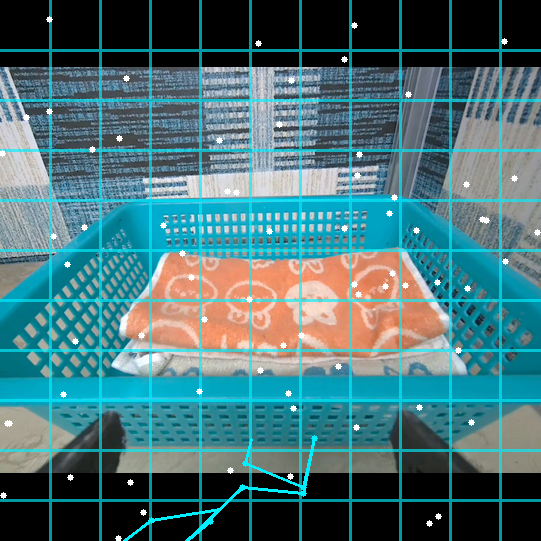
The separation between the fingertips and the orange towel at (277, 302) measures 180 mm.
